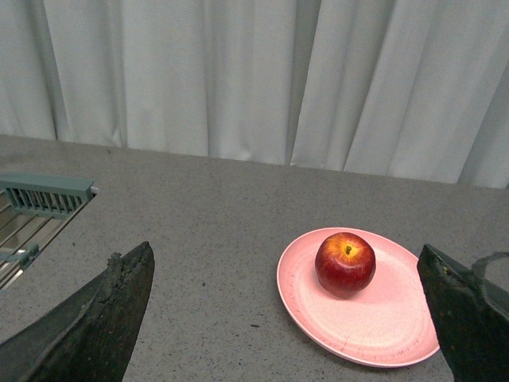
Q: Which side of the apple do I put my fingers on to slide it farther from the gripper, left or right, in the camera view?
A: left
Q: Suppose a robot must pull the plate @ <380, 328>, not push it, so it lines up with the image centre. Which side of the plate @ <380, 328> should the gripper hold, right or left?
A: left
